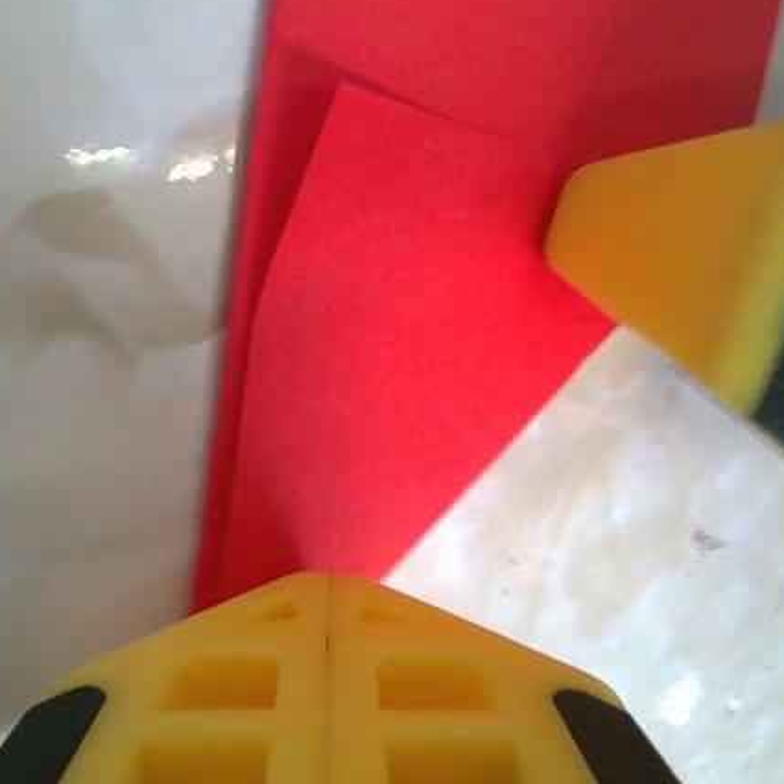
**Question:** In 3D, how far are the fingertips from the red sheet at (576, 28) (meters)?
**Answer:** 0.090 m

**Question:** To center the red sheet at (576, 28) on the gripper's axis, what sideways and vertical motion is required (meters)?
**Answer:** 0.036 m right / 0.068 m up

